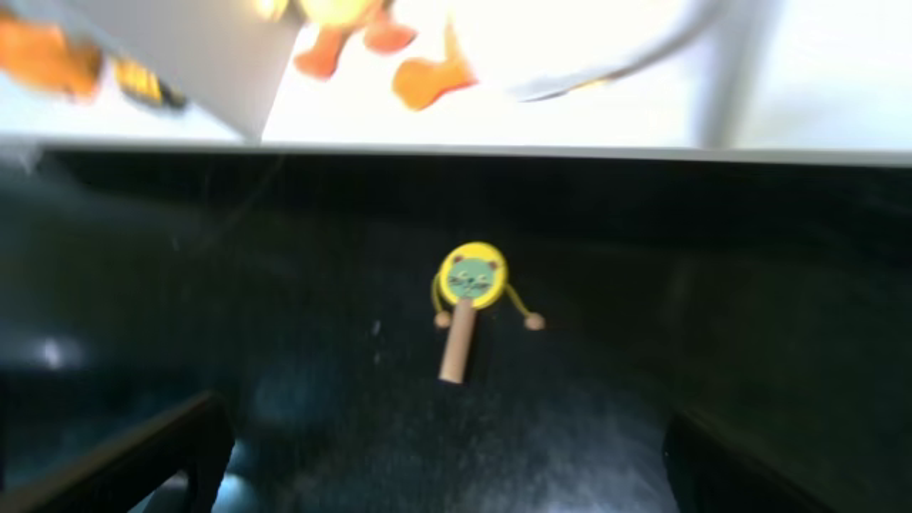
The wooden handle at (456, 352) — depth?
Approximately 337mm
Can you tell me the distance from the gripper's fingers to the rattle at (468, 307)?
Approximately 247mm
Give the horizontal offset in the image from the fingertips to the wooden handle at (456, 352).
Left 11mm
